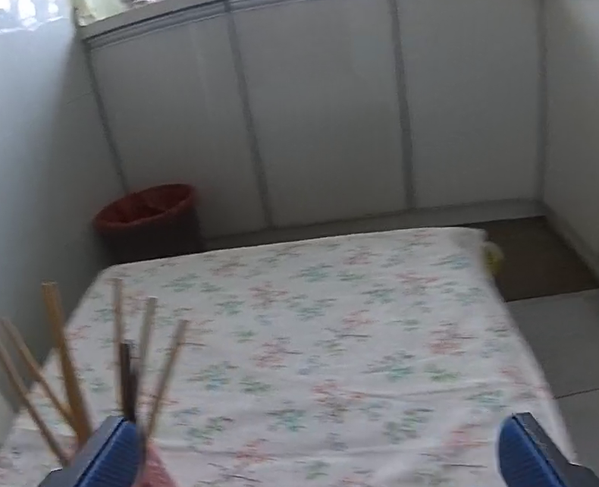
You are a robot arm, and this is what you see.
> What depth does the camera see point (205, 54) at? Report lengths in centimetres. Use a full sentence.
The distance from the camera to point (205, 54) is 109.7 cm.
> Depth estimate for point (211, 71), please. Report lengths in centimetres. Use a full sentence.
From the lens, point (211, 71) is about 111.9 cm away.
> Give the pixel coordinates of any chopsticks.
(68, 372)
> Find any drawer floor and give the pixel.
I don't see the drawer floor anywhere in the frame.
